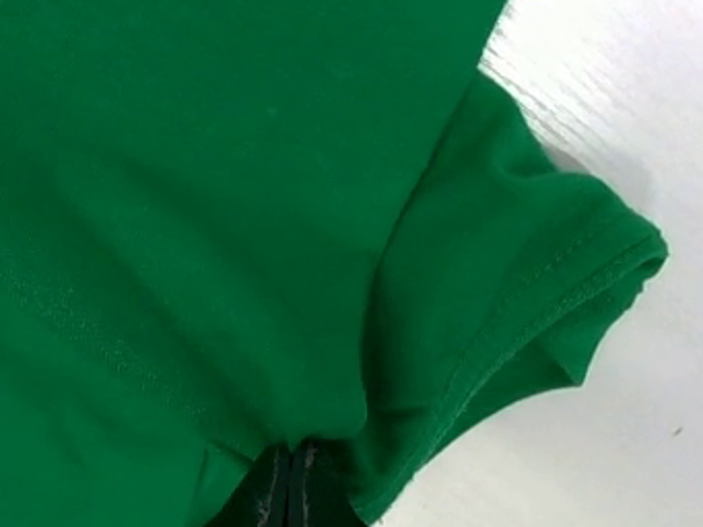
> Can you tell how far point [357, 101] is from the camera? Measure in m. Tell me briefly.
Approximately 0.163 meters.
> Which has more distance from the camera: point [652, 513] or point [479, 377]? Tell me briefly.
Point [652, 513] sits farther back.
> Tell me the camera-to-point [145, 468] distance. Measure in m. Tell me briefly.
Around 0.193 meters.
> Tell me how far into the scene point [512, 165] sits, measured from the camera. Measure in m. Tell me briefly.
I'd estimate 0.167 meters.
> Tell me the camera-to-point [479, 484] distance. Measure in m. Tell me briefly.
Looks like 0.209 meters.
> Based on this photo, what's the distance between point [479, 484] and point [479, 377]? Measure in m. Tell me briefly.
Straight line: 0.053 meters.
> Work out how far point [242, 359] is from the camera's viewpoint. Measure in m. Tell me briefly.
Close to 0.178 meters.
